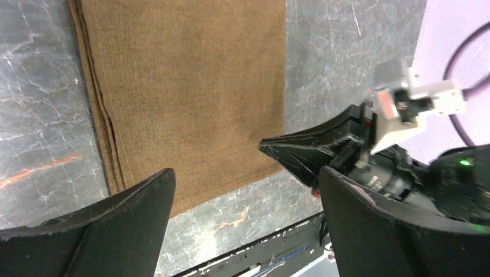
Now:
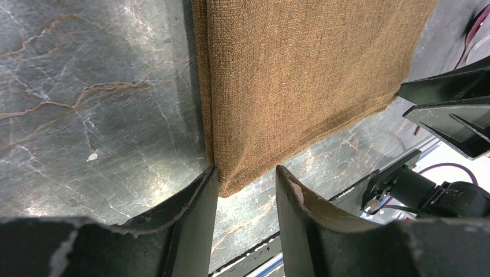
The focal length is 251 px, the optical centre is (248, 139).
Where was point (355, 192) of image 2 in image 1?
[311, 226]
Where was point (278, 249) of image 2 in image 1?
[254, 260]
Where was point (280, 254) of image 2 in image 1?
[257, 267]
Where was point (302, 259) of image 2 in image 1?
on the gripper
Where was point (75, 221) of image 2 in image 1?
on the gripper
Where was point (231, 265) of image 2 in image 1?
[220, 260]
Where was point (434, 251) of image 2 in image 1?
on the gripper
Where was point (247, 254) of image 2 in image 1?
[231, 255]
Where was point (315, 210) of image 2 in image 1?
on the gripper
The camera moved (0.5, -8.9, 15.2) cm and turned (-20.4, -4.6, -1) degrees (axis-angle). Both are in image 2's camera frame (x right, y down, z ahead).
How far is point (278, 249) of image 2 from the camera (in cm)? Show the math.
Same point in image 1: (254, 260)
Lens distortion: small
Corrected for the turn = (254, 260) rotated by (20.4, 4.6, 1) degrees = (272, 163)
Shift in y = 163 - 249 = -86 px
Pixels from centre = 163 - 139 = 24 px
Depth = (focal length * move down - pixels from centre * move ahead) / shift = (251 * (-8.9) - 24 * 15.2) / (-86) = (-2233.9 - 364.8) / (-86) = -2598.7 / (-86) = 30.2 cm
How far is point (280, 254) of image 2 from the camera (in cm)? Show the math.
Same point in image 1: (257, 267)
Lens distortion: small
Corrected for the turn = (257, 267) rotated by (20.4, 4.6, 1) degrees = (274, 169)
Shift in y = 169 - 254 = -85 px
Pixels from centre = 169 - 139 = 30 px
Depth = (focal length * move down - pixels from centre * move ahead) / shift = (251 * (-8.9) - 30 * 15.2) / (-85) = (-2233.9 - 456) / (-85) = -2689.9 / (-85) = 31.6 cm
